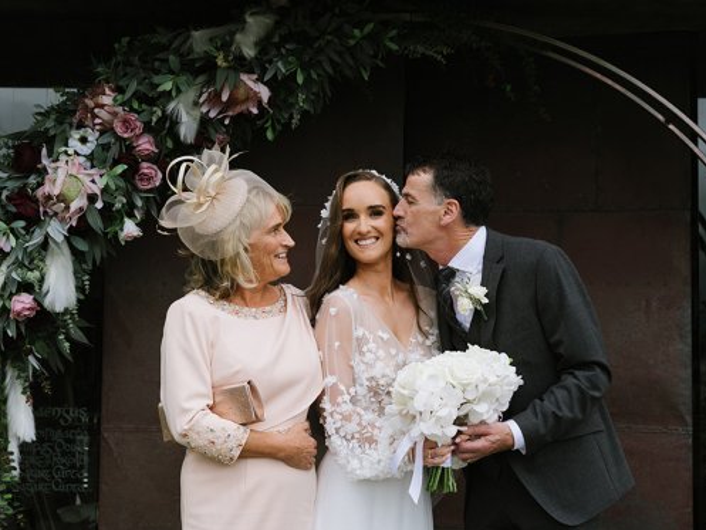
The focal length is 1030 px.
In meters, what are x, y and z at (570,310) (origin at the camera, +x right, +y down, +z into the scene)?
(0.73, 0.15, 3.47)

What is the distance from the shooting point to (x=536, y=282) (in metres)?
3.55

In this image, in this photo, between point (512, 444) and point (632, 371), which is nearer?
point (512, 444)

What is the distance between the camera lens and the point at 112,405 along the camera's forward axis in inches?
197

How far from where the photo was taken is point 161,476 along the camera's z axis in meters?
4.97

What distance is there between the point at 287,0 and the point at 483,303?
181 cm

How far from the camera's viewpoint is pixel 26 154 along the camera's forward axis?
442 cm

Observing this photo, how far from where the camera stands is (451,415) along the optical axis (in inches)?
128

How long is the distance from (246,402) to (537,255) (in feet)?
3.67

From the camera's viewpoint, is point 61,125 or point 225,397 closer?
point 225,397

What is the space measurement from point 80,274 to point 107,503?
1222 mm

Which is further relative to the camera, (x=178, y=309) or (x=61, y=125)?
(x=61, y=125)

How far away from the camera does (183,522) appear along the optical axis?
3.63m

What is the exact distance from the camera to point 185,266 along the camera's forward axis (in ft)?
16.4

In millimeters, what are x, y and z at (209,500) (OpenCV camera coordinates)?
(-494, 812, 3568)

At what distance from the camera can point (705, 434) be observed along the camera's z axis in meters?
5.17

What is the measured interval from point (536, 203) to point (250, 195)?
6.70 ft

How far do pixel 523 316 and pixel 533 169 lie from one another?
188 centimetres

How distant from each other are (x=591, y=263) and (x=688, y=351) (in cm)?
64

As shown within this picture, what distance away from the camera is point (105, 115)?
4457mm

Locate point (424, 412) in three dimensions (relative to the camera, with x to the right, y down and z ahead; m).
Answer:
(0.22, 0.46, 3.25)
